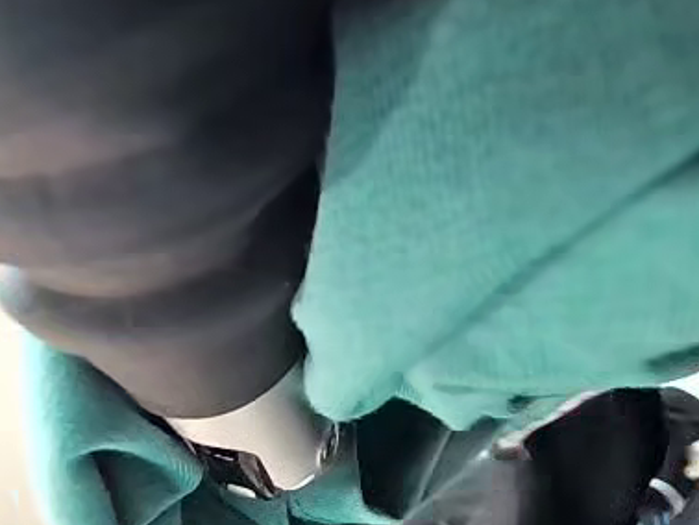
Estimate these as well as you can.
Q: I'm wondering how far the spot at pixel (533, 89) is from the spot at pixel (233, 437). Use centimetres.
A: About 6.5 centimetres.
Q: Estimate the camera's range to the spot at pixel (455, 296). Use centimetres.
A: It's 6.4 centimetres away.
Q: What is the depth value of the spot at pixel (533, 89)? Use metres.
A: It's about 0.052 metres away.
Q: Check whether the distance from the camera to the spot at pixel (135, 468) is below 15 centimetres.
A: Yes
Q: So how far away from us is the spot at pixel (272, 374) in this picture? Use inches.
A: 3.1 inches, roughly.
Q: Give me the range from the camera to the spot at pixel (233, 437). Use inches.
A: The camera is 3.4 inches from the spot at pixel (233, 437).
